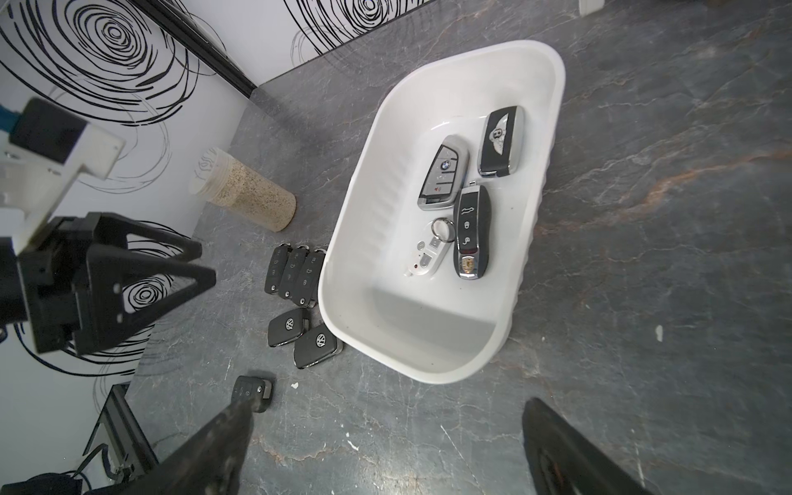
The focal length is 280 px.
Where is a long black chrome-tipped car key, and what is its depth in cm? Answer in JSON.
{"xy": [474, 207], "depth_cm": 23.6}
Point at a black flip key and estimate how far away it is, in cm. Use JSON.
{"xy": [290, 325], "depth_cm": 32.6}
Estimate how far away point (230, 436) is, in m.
0.080
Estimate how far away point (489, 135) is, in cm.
25.3
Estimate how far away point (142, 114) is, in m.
0.603
